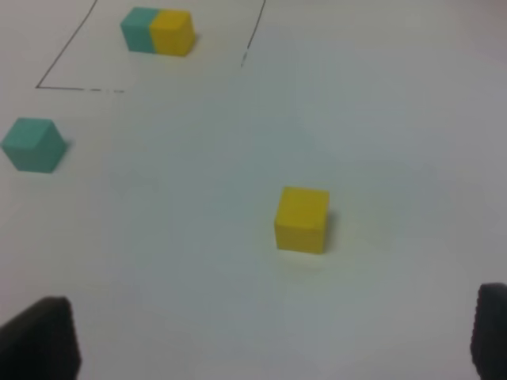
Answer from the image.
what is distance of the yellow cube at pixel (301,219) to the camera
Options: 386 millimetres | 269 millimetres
386 millimetres
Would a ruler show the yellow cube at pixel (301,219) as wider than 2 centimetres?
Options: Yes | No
Yes
